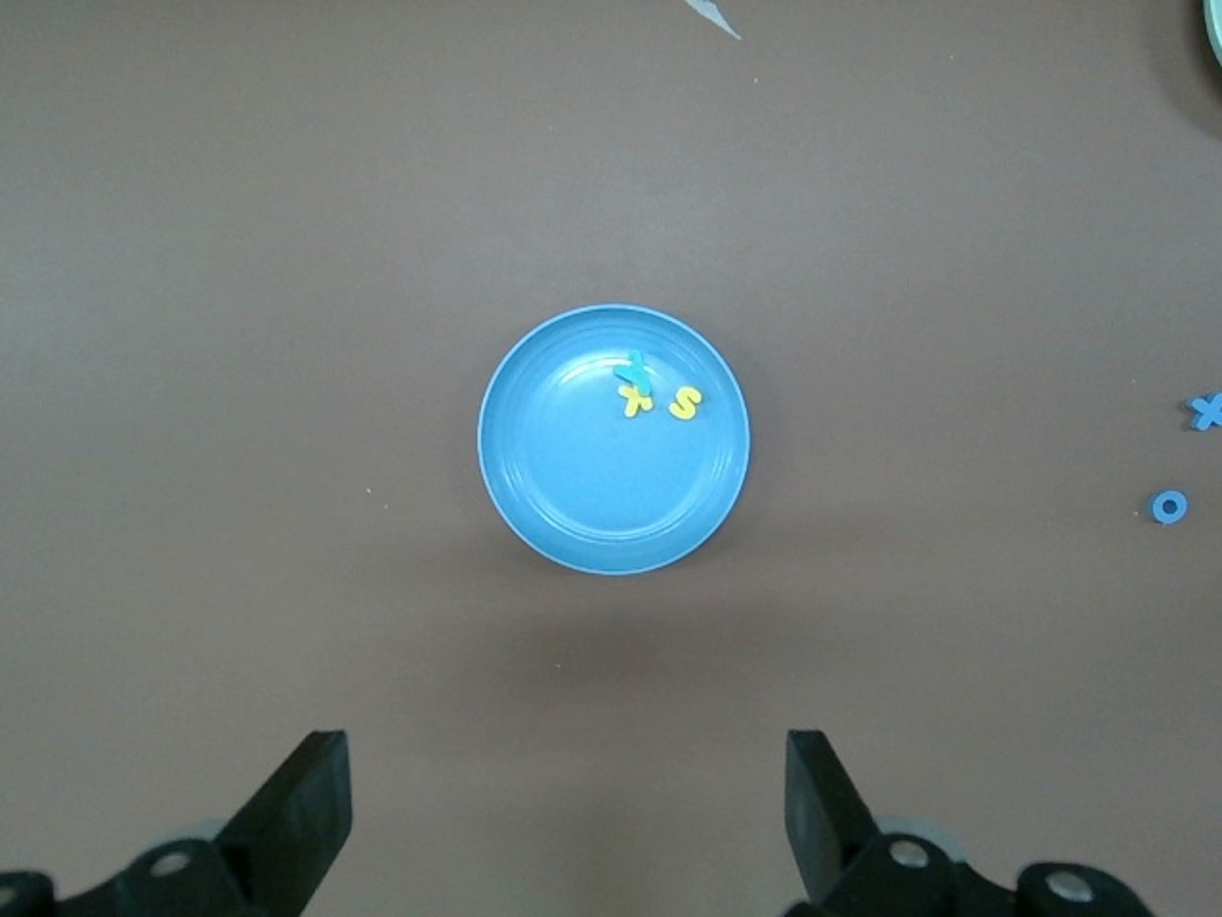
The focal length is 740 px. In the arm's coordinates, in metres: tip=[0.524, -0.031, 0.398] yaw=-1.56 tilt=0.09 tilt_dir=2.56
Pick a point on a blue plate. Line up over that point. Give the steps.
Blue plate: at (608, 491)
Going straight down, the gripper lands at: (631, 461)
Gap right in the image: about -0.018 m
Gap up in the image: about -0.023 m
Image right, in the arm's axes = (cos(yaw), sin(yaw)) = (cos(-1.56), sin(-1.56)) = (0.011, -1.000)
Image up, in the arm's axes = (-sin(yaw), cos(yaw)) = (1.000, 0.011)
Move = gap right * image right + gap up * image up = -0.018 * (0.011, -1.000) + (-0.023) * (1.000, 0.011) = (-0.023, 0.018) m
Target = tip + move = (0.524, -0.031) + (-0.023, 0.018) = (0.501, -0.013) m
Length of the move = sqrt((-0.023)^2 + 0.018^2) = 0.029 m
Lined up before moving (within 0.02 m)? 0.029 >= 0.02, so no
